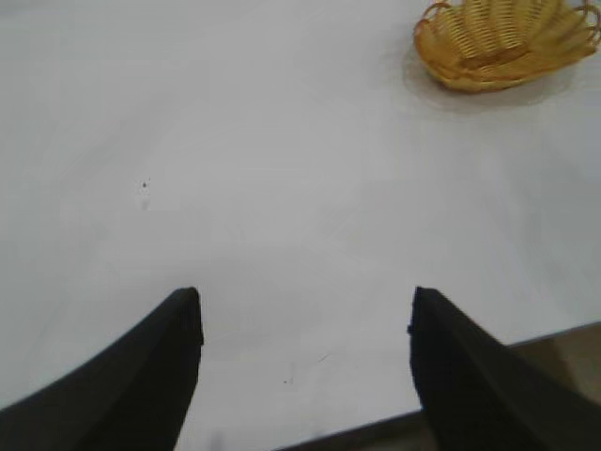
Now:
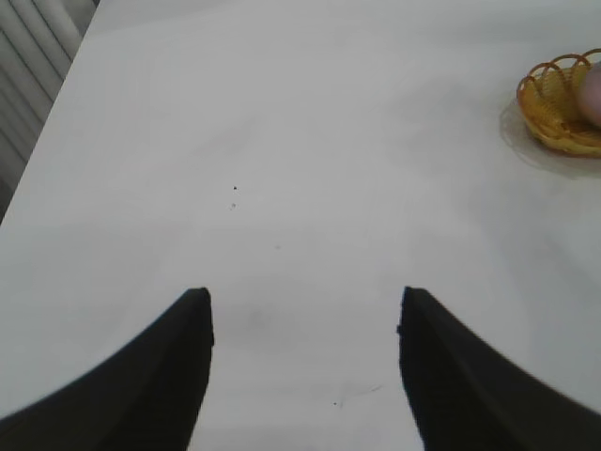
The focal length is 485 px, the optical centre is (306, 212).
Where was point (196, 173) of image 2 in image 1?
[101, 172]
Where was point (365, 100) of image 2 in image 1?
[267, 66]
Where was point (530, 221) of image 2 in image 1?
[443, 164]
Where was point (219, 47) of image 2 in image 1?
[100, 30]
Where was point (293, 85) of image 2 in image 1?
[189, 60]
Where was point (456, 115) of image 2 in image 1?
[360, 68]
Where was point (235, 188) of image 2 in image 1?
[146, 181]
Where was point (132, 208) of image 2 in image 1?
[37, 222]
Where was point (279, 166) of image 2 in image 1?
[189, 150]
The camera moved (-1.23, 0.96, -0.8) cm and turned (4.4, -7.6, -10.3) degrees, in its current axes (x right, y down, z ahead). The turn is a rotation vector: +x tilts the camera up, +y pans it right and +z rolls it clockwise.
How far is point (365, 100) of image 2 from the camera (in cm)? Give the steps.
Match in image 1: (267, 66)
Lens distortion: small
Corrected for the turn = (267, 66) rotated by (-4.4, 7.6, 10.3) degrees = (354, 107)
Shift in x = 354 - 365 = -11 px
Pixels from centre = 354 - 306 = 48 px
Depth = (focal length · move right - pixels from centre · move ahead) / shift = (485 · (-1.23) - 48 · (-0.8)) / (-11) = (-596.55 - (-38.4)) / (-11) = -558.15 / (-11) = 50.7 cm
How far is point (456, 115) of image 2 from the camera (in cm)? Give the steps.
Match in image 1: (360, 68)
Lens distortion: small
Corrected for the turn = (360, 68) rotated by (-4.4, 7.6, 10.3) degrees = (447, 122)
Shift in x = 447 - 456 = -9 px, too small to triangulate
Depth by eye ≈ 49.4 cm
